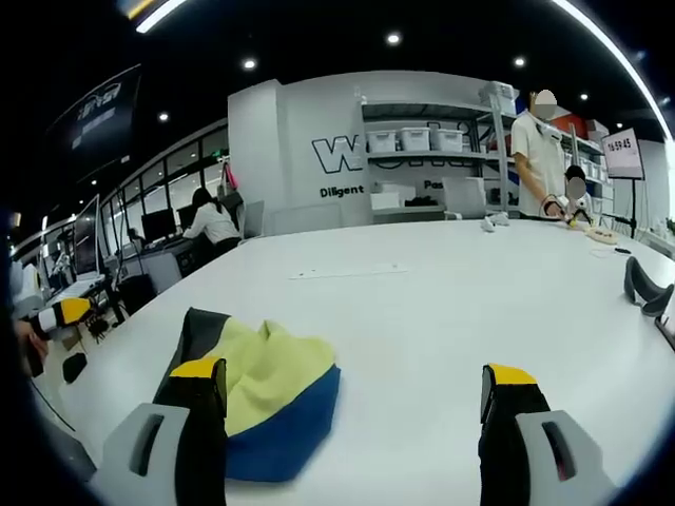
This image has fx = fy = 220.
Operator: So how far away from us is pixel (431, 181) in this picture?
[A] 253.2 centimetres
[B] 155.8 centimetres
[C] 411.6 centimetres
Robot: A
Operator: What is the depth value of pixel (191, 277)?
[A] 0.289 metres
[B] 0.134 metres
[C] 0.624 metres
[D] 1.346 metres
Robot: C
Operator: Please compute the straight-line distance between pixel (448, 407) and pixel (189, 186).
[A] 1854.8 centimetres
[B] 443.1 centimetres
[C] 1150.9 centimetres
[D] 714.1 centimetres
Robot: B
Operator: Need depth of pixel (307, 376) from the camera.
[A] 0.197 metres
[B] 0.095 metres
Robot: A
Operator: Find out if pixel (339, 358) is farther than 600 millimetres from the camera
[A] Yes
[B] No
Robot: B
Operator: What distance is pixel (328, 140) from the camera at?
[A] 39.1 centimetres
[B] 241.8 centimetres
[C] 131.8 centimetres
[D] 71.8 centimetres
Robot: B
